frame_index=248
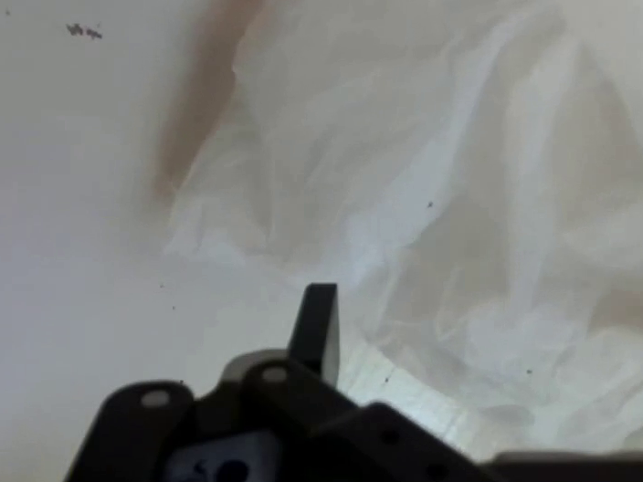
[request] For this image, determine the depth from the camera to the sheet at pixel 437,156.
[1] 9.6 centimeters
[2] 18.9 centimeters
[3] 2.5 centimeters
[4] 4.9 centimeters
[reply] 2
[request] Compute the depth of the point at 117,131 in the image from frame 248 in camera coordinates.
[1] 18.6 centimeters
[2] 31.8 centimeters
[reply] 1
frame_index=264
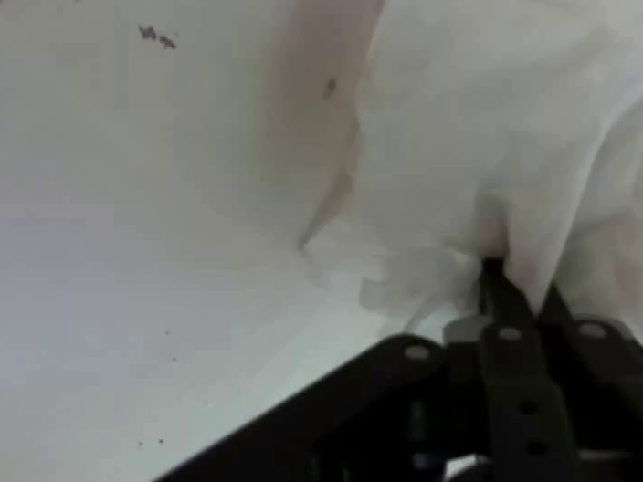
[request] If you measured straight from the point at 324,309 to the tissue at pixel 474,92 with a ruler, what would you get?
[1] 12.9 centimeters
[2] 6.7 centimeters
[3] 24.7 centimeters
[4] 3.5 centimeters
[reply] 2
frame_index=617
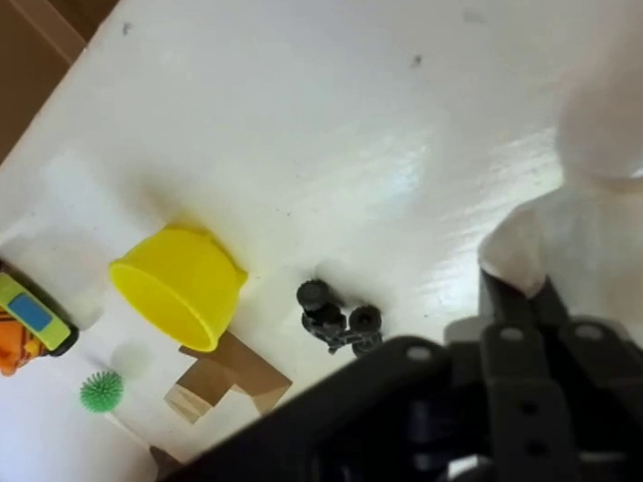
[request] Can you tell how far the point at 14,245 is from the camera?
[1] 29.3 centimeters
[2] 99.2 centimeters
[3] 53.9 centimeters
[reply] 3
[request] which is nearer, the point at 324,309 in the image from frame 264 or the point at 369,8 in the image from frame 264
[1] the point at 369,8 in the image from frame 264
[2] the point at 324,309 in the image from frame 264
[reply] 1
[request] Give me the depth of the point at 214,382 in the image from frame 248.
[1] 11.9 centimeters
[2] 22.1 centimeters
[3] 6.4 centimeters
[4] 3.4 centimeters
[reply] 2
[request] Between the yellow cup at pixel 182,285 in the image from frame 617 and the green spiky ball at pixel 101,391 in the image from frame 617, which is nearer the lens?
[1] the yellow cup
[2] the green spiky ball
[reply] 1
